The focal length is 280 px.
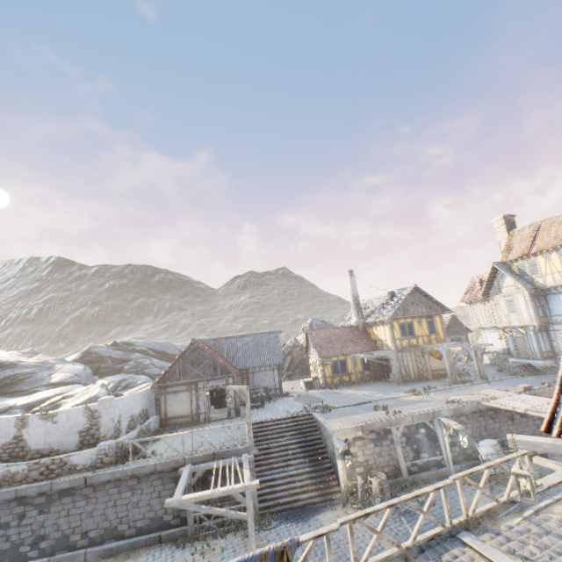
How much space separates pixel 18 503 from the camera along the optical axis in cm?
1296

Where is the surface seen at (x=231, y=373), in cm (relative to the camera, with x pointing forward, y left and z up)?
(2098, 371, -692)

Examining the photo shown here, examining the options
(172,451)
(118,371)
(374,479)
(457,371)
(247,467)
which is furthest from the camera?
(118,371)

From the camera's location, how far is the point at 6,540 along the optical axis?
12.4m

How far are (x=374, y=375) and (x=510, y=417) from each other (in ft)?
39.0

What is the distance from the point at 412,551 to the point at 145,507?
41.3ft

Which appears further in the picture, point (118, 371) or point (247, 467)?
point (118, 371)

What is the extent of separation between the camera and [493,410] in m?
17.7

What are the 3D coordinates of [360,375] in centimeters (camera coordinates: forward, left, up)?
(2831, -801, -951)

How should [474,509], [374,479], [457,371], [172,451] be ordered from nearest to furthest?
1. [474,509]
2. [374,479]
3. [172,451]
4. [457,371]

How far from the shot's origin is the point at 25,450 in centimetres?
1434

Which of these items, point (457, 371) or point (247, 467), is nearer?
point (247, 467)

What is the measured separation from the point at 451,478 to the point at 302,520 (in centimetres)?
930

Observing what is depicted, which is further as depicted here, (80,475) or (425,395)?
(425,395)

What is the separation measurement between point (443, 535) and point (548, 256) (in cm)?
2506

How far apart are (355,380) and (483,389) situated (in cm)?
1083

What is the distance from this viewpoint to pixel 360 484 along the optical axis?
46.3 feet

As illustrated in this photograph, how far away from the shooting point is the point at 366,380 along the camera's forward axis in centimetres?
2830

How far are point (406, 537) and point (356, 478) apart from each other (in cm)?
341

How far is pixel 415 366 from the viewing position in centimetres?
2652

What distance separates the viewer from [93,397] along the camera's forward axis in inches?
763

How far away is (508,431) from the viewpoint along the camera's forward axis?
17.4 metres

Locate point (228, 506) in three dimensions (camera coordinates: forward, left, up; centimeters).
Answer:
(1402, 261, -1123)
